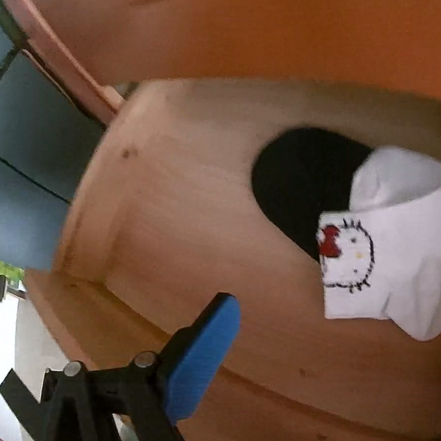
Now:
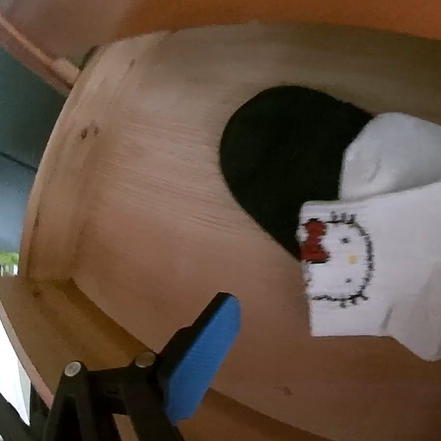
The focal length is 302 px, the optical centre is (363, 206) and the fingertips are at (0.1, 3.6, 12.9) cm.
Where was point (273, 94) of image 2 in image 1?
[296, 132]
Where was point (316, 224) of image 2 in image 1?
[332, 228]
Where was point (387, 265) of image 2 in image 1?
[386, 259]
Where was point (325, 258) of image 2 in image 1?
[338, 253]
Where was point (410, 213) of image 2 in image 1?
[403, 219]
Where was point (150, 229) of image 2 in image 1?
[184, 234]
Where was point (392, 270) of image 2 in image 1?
[389, 263]
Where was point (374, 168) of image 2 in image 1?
[376, 187]
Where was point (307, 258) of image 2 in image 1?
[324, 254]
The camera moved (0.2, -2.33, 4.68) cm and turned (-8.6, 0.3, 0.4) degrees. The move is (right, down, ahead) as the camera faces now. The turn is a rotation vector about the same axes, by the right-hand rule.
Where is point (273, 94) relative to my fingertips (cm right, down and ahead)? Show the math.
Same point in image 1: (296, 132)
Lens distortion: too large to triangulate
Depth by eye ≈ 18.6 cm
Right of the camera ≈ -6.0 cm
Down from the camera ≈ -7.5 cm
From the fingertips = (right, down, depth) - fingertips = (-6.0, -7.5, 18.6) - (0.1, 3.6, 12.9) = (-6.1, -11.1, 5.7) cm
Between the fingers? no
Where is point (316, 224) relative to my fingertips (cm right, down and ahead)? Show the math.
Same point in image 1: (332, 228)
Lens distortion: small
Without the rotation = (332, 228) rotated by (8.6, -0.3, -0.4) degrees = (330, 183)
Parallax in y = 183 - 224 = -41 px
Pixels from centre = 183 - 206 = -23 px
Depth = (focal length * move down - pixels from centre * move ahead) / parallax = (302 * (-2.33) - (-23) * 4.68) / (-41) = (-703.66 - (-107.64)) / (-41) = -596.02 / (-41) = 14.5 cm
Right of the camera = (x - centre x) * depth / focal length = (316 - 363) * 14.5 / 302 = -2.3 cm
Down from the camera = (y - centre y) * depth / focal length = (224 - 206) * 14.5 / 302 = 0.9 cm
From the fingertips = (right, down, depth) - fingertips = (-2.3, 0.9, 14.5) - (0.1, 3.6, 12.9) = (-2.4, -2.7, 1.6) cm
Between the fingers? no
